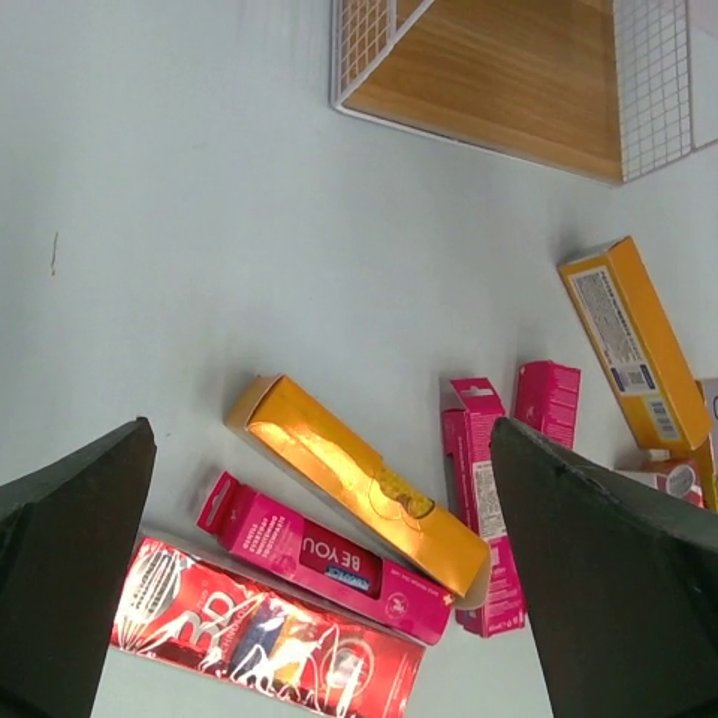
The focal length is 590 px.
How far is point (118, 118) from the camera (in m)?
0.358
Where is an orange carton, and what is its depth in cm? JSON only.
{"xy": [609, 284], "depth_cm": 47.7}
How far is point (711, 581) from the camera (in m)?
0.065
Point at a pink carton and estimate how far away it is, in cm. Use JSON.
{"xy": [267, 534], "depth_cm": 34.0}
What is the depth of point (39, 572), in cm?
9.1
